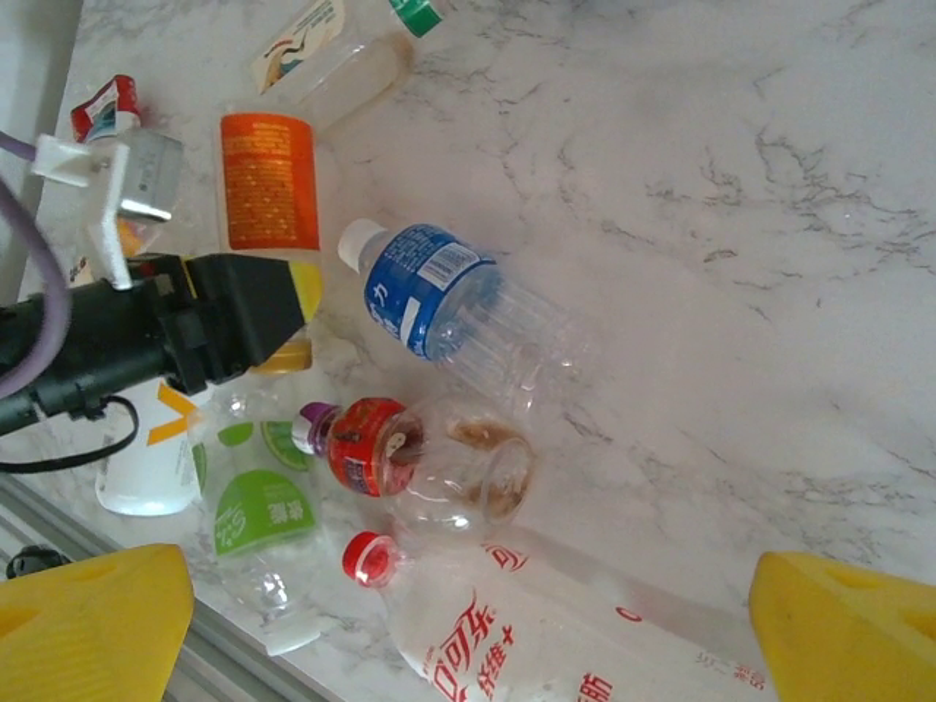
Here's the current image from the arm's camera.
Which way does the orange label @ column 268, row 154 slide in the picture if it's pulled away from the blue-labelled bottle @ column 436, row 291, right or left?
left

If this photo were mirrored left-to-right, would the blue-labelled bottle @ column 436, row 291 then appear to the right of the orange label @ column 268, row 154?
no

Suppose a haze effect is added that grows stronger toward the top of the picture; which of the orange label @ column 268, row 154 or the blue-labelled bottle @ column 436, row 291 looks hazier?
the orange label

